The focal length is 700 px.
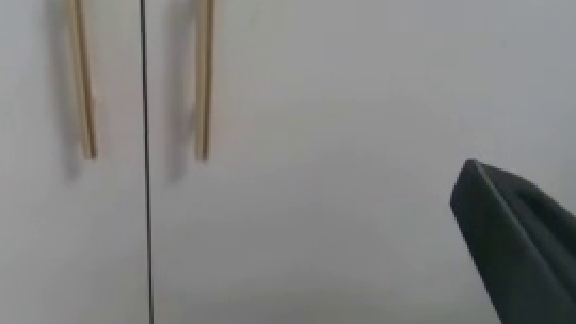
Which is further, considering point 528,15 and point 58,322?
point 58,322

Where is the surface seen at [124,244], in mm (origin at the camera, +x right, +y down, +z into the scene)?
(-121, 60, 501)

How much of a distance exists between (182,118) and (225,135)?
3.1cm

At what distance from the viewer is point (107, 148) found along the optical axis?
444 mm

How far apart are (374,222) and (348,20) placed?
6.76 inches

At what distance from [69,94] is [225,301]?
9.00 inches

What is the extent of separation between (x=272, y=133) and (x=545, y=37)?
0.169 meters

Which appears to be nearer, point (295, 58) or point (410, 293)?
point (295, 58)

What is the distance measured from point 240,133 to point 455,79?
13.6cm

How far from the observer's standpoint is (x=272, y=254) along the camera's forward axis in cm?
53.4

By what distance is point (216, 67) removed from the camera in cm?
42.1

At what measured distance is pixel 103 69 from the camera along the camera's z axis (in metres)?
0.407

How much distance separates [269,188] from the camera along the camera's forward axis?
49.0 cm

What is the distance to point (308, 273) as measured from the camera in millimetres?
556

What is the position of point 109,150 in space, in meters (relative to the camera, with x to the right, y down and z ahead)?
(-0.117, -0.008, 0.446)

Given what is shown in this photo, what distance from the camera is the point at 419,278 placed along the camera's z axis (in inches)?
22.97

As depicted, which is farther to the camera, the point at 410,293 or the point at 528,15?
the point at 410,293

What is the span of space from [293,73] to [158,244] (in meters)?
0.166

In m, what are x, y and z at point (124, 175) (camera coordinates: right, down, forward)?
(-0.111, 0.009, 0.461)

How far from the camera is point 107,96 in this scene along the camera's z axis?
16.53 inches

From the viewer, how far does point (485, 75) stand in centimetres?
46.3
